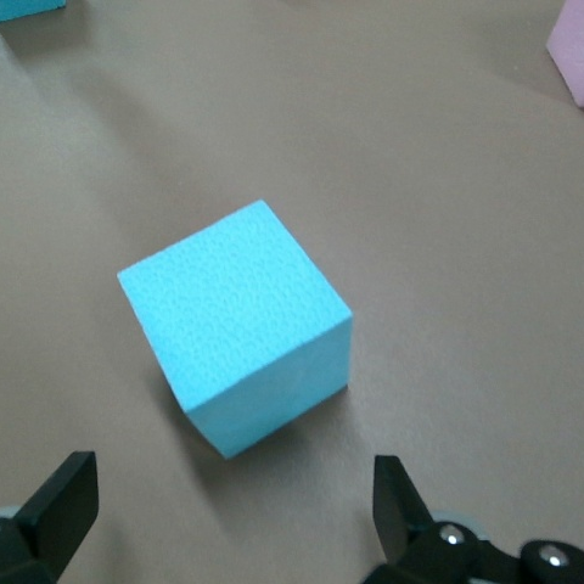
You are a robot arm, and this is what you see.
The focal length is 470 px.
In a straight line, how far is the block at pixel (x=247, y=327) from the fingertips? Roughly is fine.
Around 5 cm to the block at pixel (x=247, y=327).
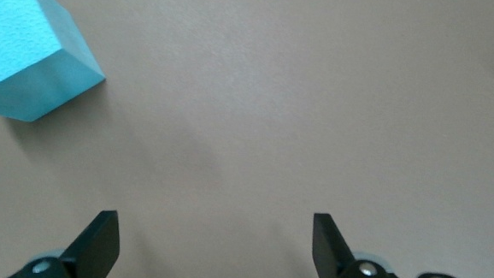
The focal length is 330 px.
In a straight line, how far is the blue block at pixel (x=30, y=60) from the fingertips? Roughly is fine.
Around 13 cm to the blue block at pixel (x=30, y=60).
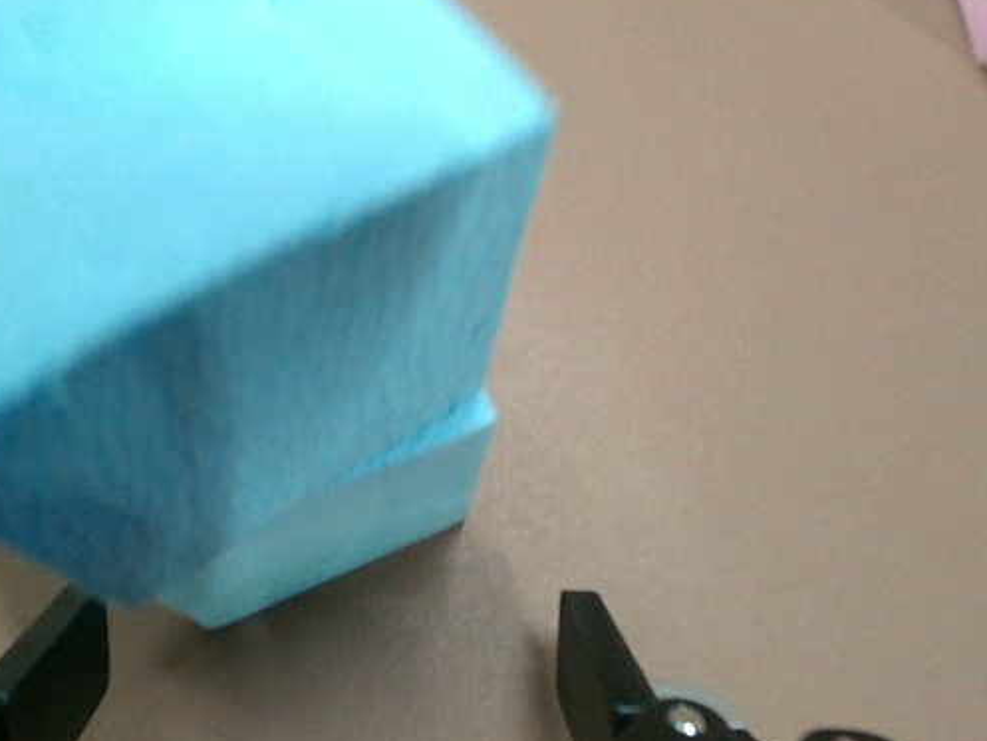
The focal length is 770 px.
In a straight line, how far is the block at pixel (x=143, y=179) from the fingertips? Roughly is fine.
Around 12 cm to the block at pixel (x=143, y=179).
